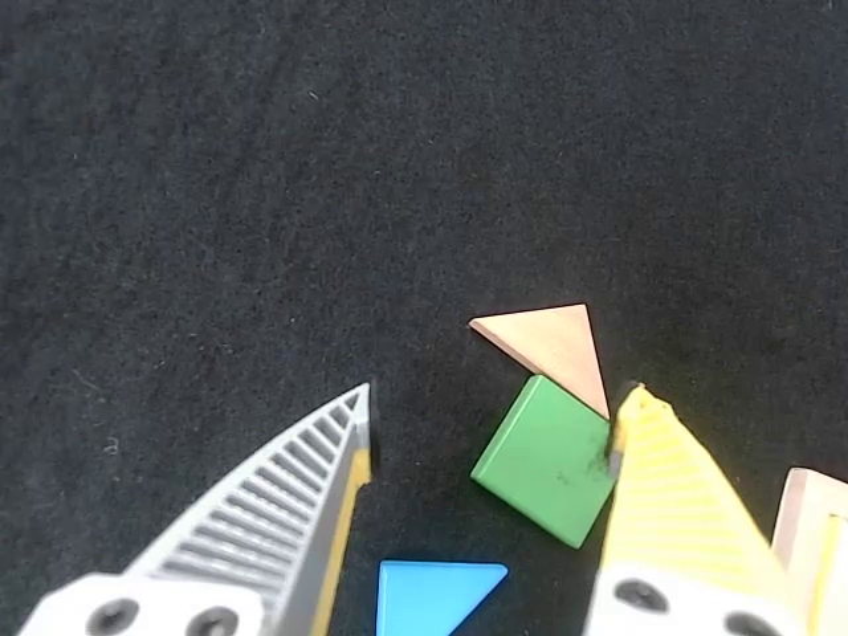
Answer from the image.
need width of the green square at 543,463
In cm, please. 3.5 centimetres.
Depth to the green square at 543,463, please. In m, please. 0.167 metres.
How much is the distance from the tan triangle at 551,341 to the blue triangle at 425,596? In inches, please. 3.1 inches.
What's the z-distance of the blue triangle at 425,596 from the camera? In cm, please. 15.9 centimetres.
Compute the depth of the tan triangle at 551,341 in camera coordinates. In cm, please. 17.9 centimetres.
